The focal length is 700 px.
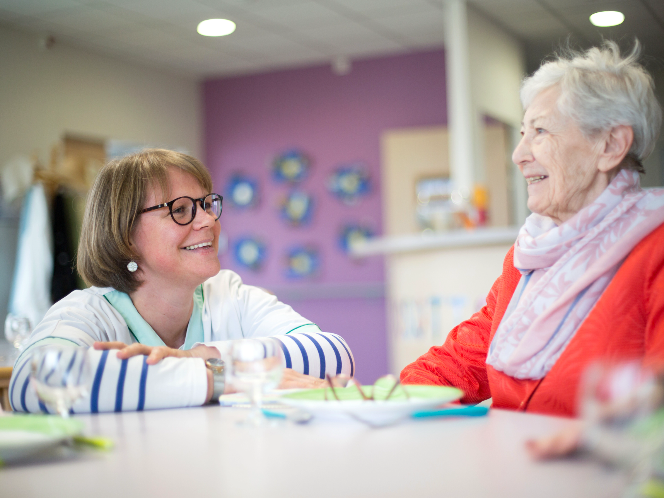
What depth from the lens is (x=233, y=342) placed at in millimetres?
1082

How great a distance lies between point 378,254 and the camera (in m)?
5.76

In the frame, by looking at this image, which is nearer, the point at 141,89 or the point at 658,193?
the point at 658,193

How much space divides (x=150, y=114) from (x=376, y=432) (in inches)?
219

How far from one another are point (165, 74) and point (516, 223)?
3.35m

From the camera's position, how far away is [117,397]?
1.21 m

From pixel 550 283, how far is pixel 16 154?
447 centimetres

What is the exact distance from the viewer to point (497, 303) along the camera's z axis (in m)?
1.49

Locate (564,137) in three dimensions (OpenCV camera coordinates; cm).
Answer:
(48, -23, 143)

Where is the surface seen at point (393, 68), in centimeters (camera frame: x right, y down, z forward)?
(51, -151, 581)

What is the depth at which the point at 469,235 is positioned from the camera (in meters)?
3.54

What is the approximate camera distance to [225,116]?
6.50 meters

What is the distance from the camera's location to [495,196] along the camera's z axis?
5133 millimetres

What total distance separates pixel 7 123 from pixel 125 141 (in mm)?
1088

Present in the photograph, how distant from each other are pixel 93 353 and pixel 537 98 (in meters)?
1.02

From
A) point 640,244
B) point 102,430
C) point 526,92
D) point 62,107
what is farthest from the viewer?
point 62,107

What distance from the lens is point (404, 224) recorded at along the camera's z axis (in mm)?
5625

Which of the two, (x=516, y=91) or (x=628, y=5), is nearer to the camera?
(x=628, y=5)

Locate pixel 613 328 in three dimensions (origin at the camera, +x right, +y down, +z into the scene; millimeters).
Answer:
(486, 137, 1202)

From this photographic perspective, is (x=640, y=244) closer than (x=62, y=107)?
Yes

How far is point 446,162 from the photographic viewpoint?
5.49 m

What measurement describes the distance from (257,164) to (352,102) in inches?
40.9

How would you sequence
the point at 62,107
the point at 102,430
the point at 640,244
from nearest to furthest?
the point at 102,430
the point at 640,244
the point at 62,107
